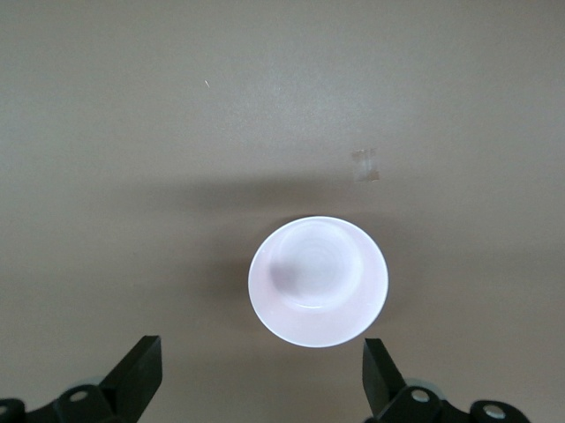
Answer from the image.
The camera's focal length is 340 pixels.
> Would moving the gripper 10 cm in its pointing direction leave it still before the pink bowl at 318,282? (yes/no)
yes
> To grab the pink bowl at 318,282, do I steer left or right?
right
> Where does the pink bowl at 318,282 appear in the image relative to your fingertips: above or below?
above
